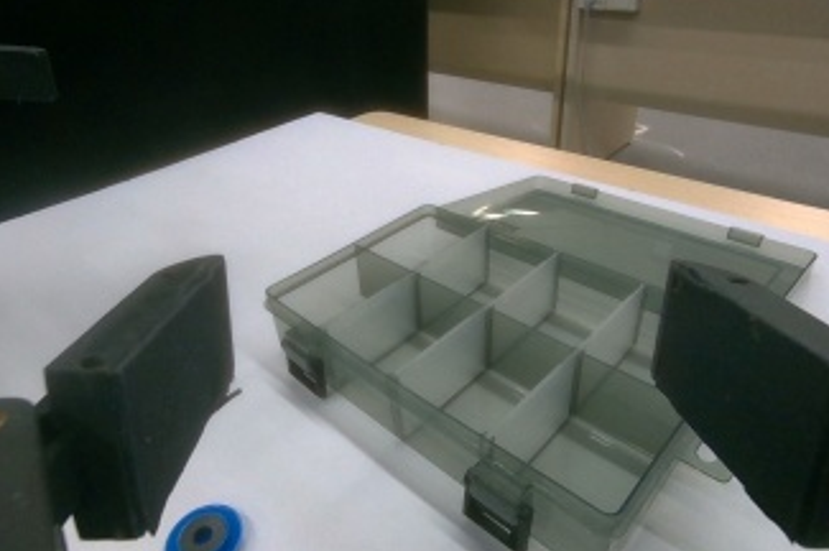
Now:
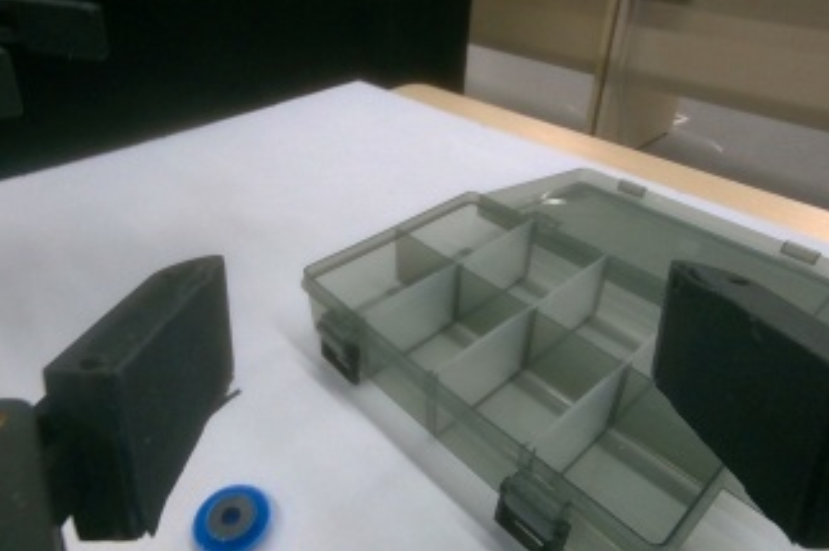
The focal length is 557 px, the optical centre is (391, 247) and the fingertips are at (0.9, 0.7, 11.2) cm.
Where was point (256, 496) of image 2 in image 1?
[228, 513]
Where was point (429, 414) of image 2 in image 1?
[395, 418]
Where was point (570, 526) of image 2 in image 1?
[532, 509]
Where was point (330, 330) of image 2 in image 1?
[294, 346]
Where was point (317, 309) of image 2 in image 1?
[281, 328]
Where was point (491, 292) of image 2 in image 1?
[452, 298]
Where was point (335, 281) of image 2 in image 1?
[297, 300]
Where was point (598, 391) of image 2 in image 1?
[552, 379]
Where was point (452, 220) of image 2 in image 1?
[411, 233]
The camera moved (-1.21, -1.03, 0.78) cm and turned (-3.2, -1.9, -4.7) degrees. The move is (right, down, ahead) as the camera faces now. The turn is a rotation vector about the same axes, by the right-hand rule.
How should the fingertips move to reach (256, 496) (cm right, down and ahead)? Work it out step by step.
In image 1: (228, 513)
Lens distortion: small
With the camera's turn undone = (228, 513) rotated by (3.2, 1.9, 4.7) degrees = (232, 461)
Disparity in y = 461 - 496 = -35 px
Pixels from centre = 461 - 247 = 214 px
Depth = (focal length * move down - pixels from centre * move ahead) / disparity = (557 * (-1.03) - 214 * 0.78) / (-35) = (-573.71 - 166.92) / (-35) = -740.63 / (-35) = 21.2 cm
Right of the camera = (x - centre x) * depth / focal length = (256 - 391) * 21.2 / 557 = -5.1 cm
Down from the camera = (y - centre y) * depth / focal length = (496 - 247) * 21.2 / 557 = 9.5 cm
Offset = (right, down, depth) - fingertips = (-5.1, 9.5, 21.2) - (0.9, 0.7, 11.2) = (-6.0, 8.8, 10.0) cm
Between the fingers? no
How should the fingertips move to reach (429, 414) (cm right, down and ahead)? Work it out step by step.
In image 1: (395, 418)
Lens distortion: small
With the camera's turn undone = (395, 418) rotated by (3.2, 1.9, 4.7) degrees = (401, 385)
Disparity in y = 385 - 414 = -29 px
Pixels from centre = 385 - 247 = 138 px
Depth = (focal length * move down - pixels from centre * move ahead) / disparity = (557 * (-1.03) - 138 * 0.78) / (-29) = (-573.71 - 107.64) / (-29) = -681.35 / (-29) = 23.5 cm
Right of the camera = (x - centre x) * depth / focal length = (429 - 391) * 23.5 / 557 = 1.6 cm
Down from the camera = (y - centre y) * depth / focal length = (414 - 247) * 23.5 / 557 = 7.0 cm
Offset = (right, down, depth) - fingertips = (1.6, 7.0, 23.5) - (0.9, 0.7, 11.2) = (0.7, 6.3, 12.3) cm
Between the fingers? no
